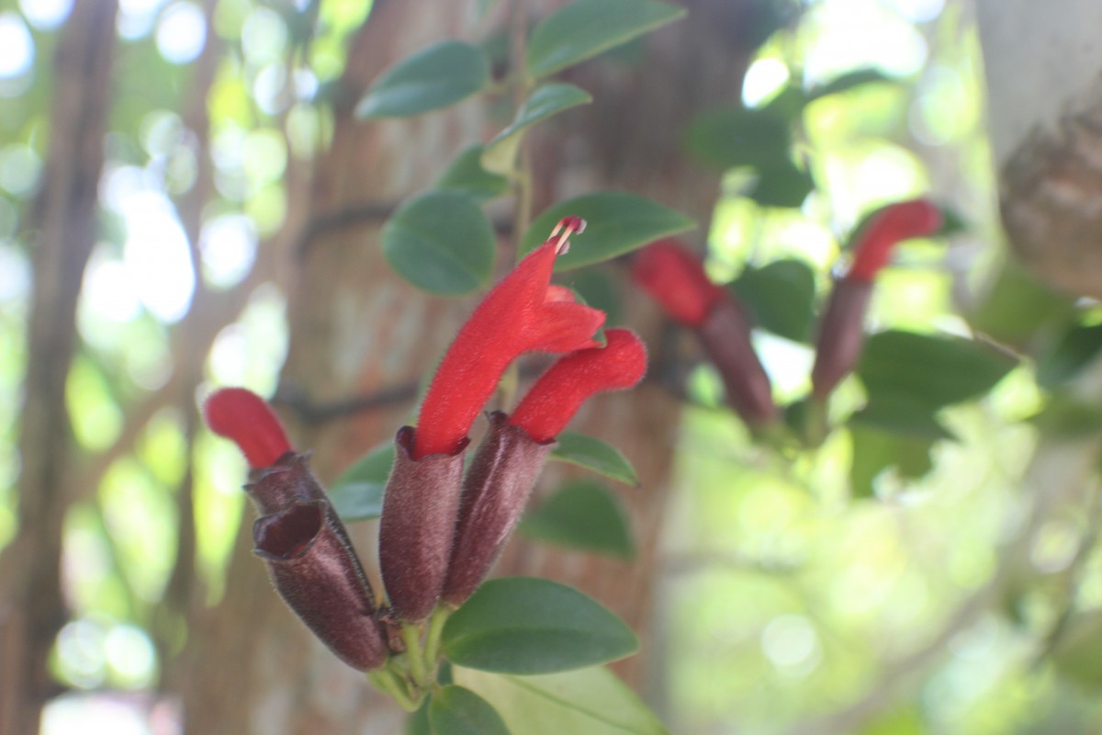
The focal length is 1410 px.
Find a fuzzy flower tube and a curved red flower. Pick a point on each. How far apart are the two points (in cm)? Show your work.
Fuzzy flower tube: at (458, 409), depth: about 18.1 cm
Curved red flower: at (502, 343), depth: about 18.1 cm
Offset in the image plane: about 1.0 cm
Depth offset = 18.1 - 18.1 = 0.0 cm
Total distance = sqrt(offset in the image plane^2 + depth offset^2) = sqrt(1.0^2 + 0.0^2) = 1.0 cm
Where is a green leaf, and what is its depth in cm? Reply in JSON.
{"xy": [534, 629], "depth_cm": 18.5}
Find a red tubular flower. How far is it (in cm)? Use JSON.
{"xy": [299, 531], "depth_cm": 18.0}
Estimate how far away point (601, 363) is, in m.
0.189
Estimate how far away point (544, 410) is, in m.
0.187
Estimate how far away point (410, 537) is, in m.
0.183
